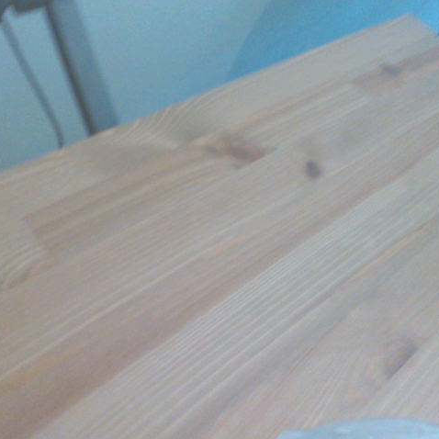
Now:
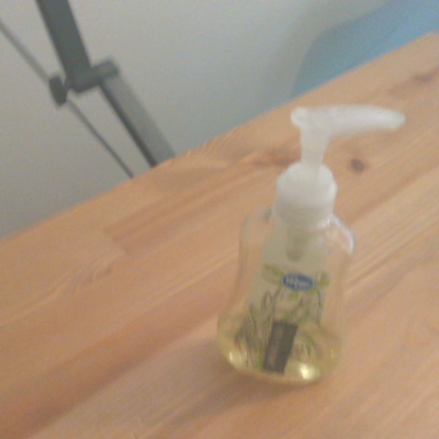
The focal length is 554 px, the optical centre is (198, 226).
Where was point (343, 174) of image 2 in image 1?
[298, 176]
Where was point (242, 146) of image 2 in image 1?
[196, 122]
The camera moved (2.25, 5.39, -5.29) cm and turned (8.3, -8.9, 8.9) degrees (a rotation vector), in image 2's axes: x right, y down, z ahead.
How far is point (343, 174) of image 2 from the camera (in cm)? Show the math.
Same point in image 1: (298, 176)
Lens distortion: small
With the camera's turn undone = (298, 176) rotated by (-8.3, 8.9, -8.9) degrees = (386, 234)
Parallax in y = 234 - 174 = 60 px
Pixels from centre = 234 - 226 = 8 px
Depth = (focal length · move down - pixels from centre · move ahead) / parallax = (554 · 5.39 - 8 · (-5.29)) / 60 = (2986.06 - (-42.32)) / 60 = 3028.38 / 60 = 50.5 cm
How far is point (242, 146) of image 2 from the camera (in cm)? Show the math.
Same point in image 1: (196, 122)
Lens distortion: small
With the camera's turn undone = (196, 122) rotated by (-8.3, 8.9, -8.9) degrees = (272, 198)
Parallax in y = 198 - 146 = 52 px
Pixels from centre = 198 - 226 = -28 px
Depth = (focal length · move down - pixels from centre · move ahead) / parallax = (554 · 5.39 - (-28) · (-5.29)) / 52 = (2986.06 - 148.12) / 52 = 2837.94 / 52 = 54.6 cm
